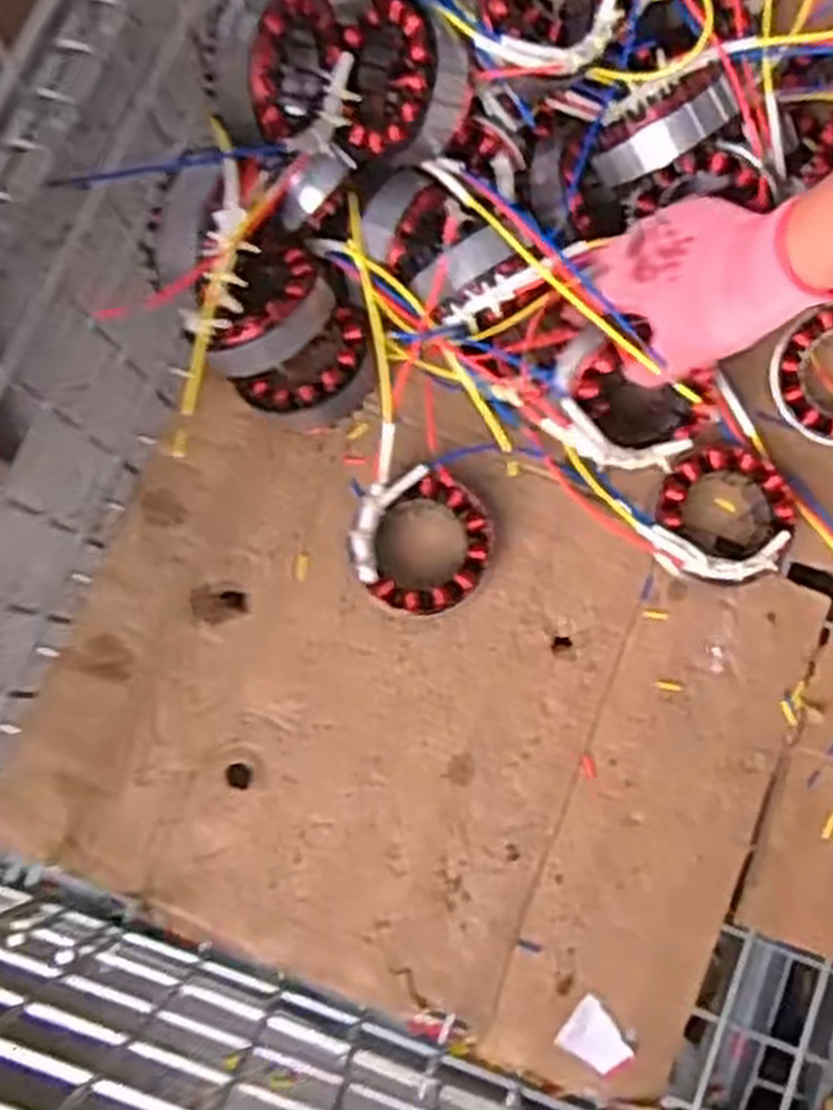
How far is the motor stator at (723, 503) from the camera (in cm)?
65.7
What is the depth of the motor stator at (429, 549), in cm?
65.4
